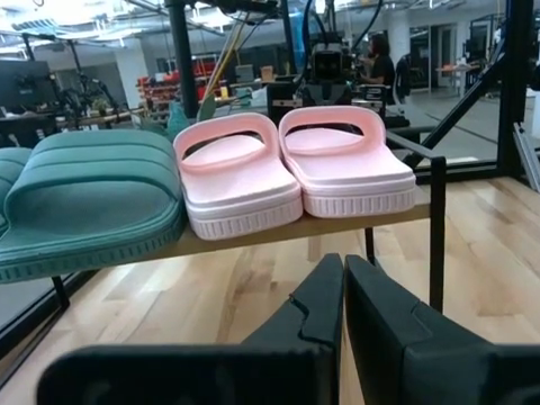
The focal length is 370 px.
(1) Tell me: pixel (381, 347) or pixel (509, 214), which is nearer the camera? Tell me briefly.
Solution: Pixel (381, 347), it seems.
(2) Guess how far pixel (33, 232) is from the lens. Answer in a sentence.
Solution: It's about 25.5 centimetres away.
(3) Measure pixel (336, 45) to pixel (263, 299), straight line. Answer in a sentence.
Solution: I'd say 37.4 centimetres.
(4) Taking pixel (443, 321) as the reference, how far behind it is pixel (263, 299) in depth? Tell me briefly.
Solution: 41.6 centimetres, approximately.
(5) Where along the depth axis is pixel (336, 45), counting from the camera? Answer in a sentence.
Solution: The depth is 52.4 centimetres.
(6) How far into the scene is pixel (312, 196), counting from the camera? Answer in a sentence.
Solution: It's 25.0 centimetres away.
